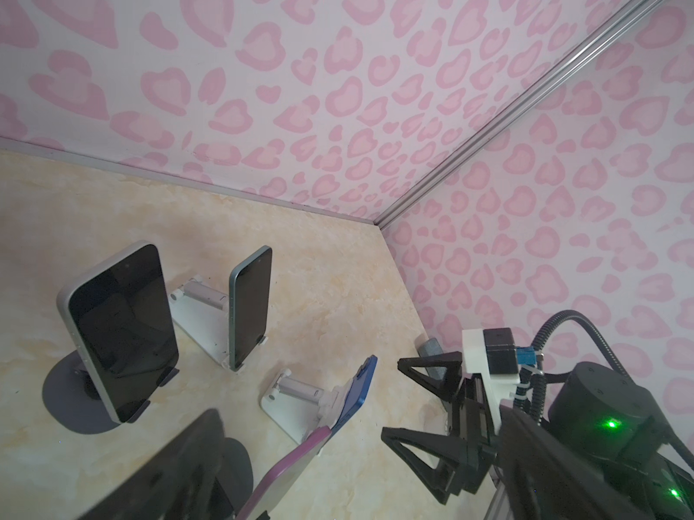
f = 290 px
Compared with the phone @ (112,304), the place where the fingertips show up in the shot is lower.
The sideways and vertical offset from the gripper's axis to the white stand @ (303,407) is 87 millimetres to the left and 292 millimetres down.
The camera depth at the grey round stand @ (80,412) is 274 millimetres.
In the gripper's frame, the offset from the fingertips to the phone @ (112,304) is 177 millimetres to the left, 32 millimetres down and 108 millimetres forward.
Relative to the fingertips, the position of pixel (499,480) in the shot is lower.
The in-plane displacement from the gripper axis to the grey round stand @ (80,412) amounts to 265 millimetres to the left and 157 millimetres down.
